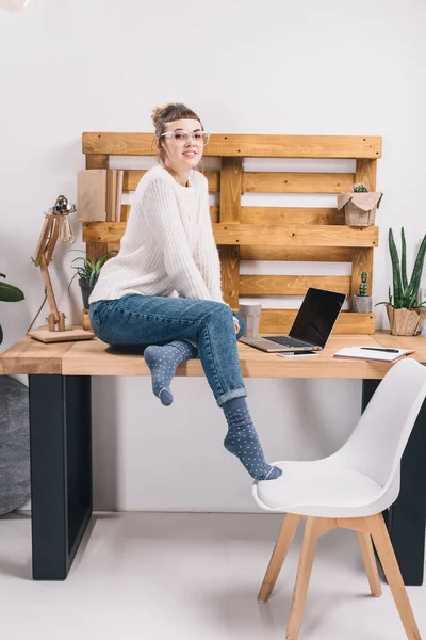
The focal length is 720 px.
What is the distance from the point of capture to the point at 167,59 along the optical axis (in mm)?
3121

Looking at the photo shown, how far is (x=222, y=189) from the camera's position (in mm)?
3162

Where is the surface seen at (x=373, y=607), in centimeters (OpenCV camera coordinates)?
(55, 99, 249)

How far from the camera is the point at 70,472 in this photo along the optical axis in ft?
9.45

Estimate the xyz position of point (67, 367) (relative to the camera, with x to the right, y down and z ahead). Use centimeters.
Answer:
(-51, 17, 256)

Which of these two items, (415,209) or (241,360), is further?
(415,209)

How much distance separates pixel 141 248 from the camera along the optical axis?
275 centimetres

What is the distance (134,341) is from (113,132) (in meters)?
1.00

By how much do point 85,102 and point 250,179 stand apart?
31.0 inches

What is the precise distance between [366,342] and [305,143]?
892 mm

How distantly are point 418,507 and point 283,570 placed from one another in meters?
0.56

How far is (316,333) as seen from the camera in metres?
2.83

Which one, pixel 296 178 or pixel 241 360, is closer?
pixel 241 360

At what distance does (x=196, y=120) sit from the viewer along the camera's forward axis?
2811 mm

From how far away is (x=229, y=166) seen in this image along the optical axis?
10.3ft

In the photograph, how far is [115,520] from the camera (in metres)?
3.25

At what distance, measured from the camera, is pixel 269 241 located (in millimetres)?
3090

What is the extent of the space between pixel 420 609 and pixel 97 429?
5.21ft

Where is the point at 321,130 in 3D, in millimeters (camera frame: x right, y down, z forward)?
(471, -824, 3158)

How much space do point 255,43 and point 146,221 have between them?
1020 millimetres

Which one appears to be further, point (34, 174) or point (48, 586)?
point (34, 174)
